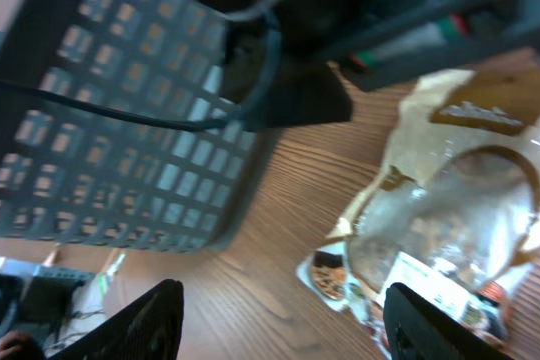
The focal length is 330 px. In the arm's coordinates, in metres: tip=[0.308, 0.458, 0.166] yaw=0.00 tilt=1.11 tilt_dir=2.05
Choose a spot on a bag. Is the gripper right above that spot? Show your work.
Bag: at (449, 209)
Where the gripper would land: (468, 327)
Error right in the picture: about 0.011 m (measured parallel to the ground, though from here the point appears left of the landing spot)
Error up in the picture: about 0.072 m
Picture right, in the arm's axes = (cos(yaw), sin(yaw)) = (cos(0.00), sin(0.00)) = (1.000, 0.000)
Picture up, in the arm's axes = (-sin(yaw), cos(yaw)) = (0.000, 1.000)
Move = error right * picture right + error up * picture up = 0.011 * (1.000, 0.000) + 0.072 * (0.000, 1.000) = (0.011, 0.072) m
New position = tip + move = (0.308, 0.458) + (0.011, 0.072) = (0.319, 0.530) m
Distance to move = sqrt(0.011^2 + 0.072^2) = 0.073 m
Lined up (within 0.02 m)? 0.073 >= 0.02, so no
